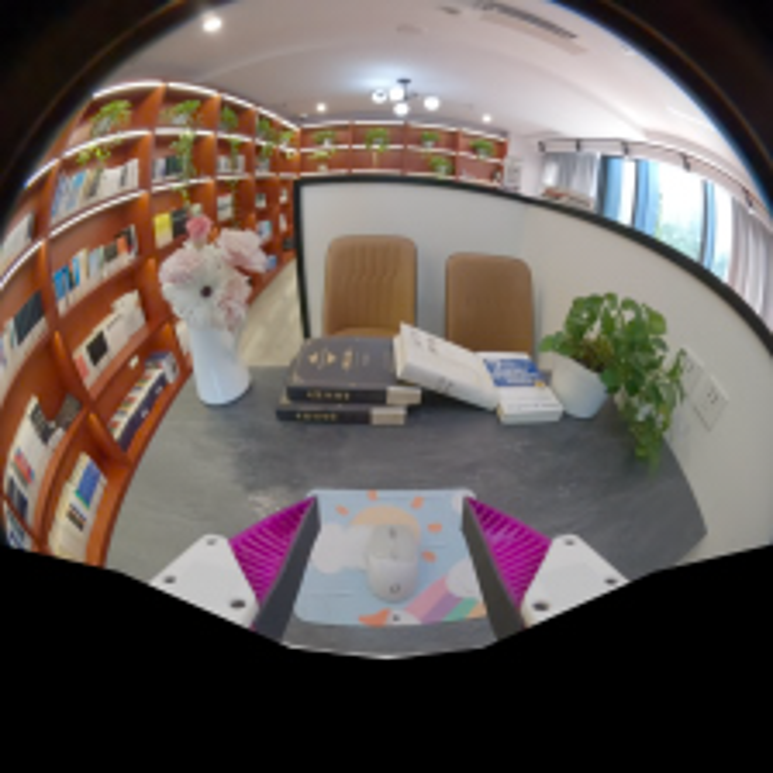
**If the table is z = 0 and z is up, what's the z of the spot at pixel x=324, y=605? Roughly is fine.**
Relative to the table, the height of the spot at pixel x=324, y=605 is 0 centimeters.

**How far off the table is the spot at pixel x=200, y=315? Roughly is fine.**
Relative to the table, the height of the spot at pixel x=200, y=315 is 21 centimeters.

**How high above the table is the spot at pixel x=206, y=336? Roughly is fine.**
Relative to the table, the height of the spot at pixel x=206, y=336 is 15 centimeters.

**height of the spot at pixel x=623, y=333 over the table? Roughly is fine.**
Relative to the table, the height of the spot at pixel x=623, y=333 is 24 centimeters.

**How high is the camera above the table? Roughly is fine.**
The lens's height over the table is 39 centimeters.

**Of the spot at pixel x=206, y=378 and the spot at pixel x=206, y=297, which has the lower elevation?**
Of the spot at pixel x=206, y=378 and the spot at pixel x=206, y=297, the spot at pixel x=206, y=378 is lower.

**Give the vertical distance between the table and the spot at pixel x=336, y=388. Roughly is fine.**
The spot at pixel x=336, y=388 is 6 centimeters above the table.

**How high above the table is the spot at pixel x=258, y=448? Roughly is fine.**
The spot at pixel x=258, y=448 is 0 centimeters above the table.

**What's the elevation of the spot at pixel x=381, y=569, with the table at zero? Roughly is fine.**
Relative to the table, the height of the spot at pixel x=381, y=569 is 4 centimeters.

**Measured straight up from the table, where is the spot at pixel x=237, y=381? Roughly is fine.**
Relative to the table, the height of the spot at pixel x=237, y=381 is 3 centimeters.

